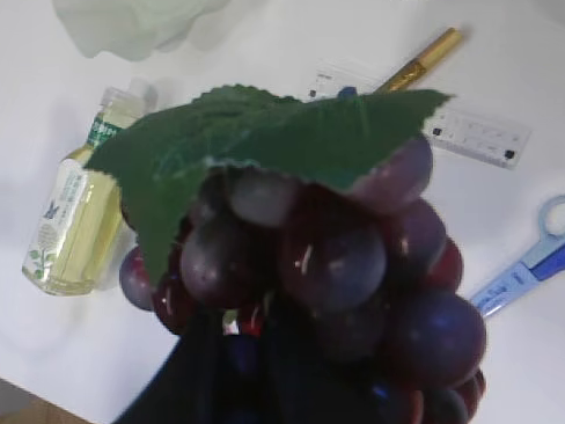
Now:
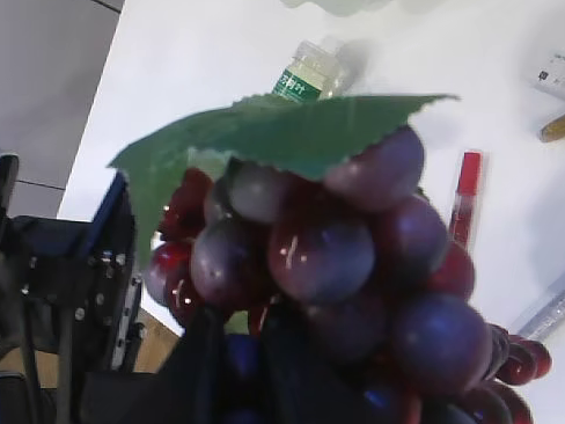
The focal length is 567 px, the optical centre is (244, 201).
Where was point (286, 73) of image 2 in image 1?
[97, 120]
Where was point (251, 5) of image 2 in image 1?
[57, 57]
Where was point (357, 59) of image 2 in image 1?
[163, 99]
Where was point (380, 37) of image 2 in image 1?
[179, 76]
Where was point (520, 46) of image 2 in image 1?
[294, 71]
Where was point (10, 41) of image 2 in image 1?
out of view
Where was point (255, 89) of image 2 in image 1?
[74, 138]
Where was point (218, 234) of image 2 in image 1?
moved
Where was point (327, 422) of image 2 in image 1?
on the gripper
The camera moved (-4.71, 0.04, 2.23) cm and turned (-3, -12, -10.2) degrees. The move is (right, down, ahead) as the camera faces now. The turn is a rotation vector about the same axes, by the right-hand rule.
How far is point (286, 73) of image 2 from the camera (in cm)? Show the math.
In image 1: (97, 120)
Lens distortion: small
Corrected for the turn = (97, 120) rotated by (3, 12, 10.2) degrees = (236, 78)
Shift in x = 236 − 286 = -50 px
Pixels from centre = 236 − 244 = -8 px
Depth = (focal length × move right − pixels from centre × move ahead) / shift = (567 × (-4.71) − (-8) × 2.23) / (-50) = (-2670.57 − (-17.84)) / (-50) = -2652.73 / (-50) = 53.1 cm
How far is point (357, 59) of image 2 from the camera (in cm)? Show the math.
In image 1: (163, 99)
Lens distortion: small
Corrected for the turn = (163, 99) rotated by (3, 12, 10.2) degrees = (304, 66)
Shift in x = 304 − 357 = -53 px
Pixels from centre = 304 − 244 = 60 px
Depth = (focal length × move right − pixels from centre × move ahead) / shift = (567 × (-4.71) − 60 × 2.23) / (-53) = (-2670.57 − 133.8) / (-53) = -2804.37 / (-53) = 52.9 cm
